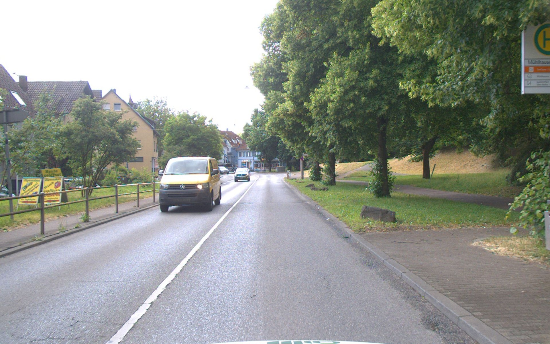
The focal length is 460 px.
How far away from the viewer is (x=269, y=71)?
3268cm

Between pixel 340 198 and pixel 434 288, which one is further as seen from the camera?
pixel 340 198

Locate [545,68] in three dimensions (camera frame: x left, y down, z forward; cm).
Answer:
(-381, -137, 661)

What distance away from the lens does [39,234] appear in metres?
10.6

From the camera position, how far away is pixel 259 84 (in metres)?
32.7

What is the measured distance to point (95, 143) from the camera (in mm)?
21464

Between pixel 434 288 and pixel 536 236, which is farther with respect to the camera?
pixel 536 236

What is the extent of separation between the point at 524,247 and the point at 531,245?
0.15 m

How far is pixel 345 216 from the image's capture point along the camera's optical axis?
13655 millimetres

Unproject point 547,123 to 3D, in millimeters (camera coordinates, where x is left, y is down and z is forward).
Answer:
(-4762, -771, 8216)

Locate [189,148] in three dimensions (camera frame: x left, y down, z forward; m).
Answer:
(9.64, -2.09, 49.48)

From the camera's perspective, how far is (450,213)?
44.4 ft

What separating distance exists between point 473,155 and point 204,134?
107ft

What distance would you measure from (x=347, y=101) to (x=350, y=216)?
463cm

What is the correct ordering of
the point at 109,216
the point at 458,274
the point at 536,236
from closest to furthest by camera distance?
the point at 458,274 → the point at 536,236 → the point at 109,216

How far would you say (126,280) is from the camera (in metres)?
6.48

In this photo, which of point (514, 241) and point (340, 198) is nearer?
point (514, 241)

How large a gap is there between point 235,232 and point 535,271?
6580 millimetres

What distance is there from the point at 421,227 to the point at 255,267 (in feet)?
17.2

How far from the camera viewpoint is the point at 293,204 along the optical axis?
19417 mm

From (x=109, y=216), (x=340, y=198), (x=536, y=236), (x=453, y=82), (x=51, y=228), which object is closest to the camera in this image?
(x=536, y=236)

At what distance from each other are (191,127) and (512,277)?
148 ft

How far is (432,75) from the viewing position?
614 inches
